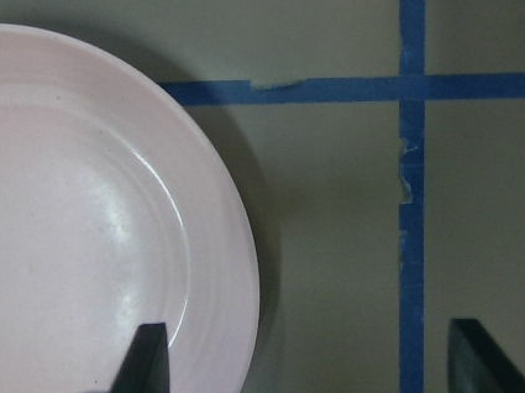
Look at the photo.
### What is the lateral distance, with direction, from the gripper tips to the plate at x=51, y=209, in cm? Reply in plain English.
In the left-right direction, the plate at x=51, y=209 is displaced from the claw by 10.1 centimetres to the left.

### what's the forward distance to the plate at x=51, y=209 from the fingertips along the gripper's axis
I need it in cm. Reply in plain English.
The gripper's remaining advance to be level with the plate at x=51, y=209 is 8.1 centimetres.

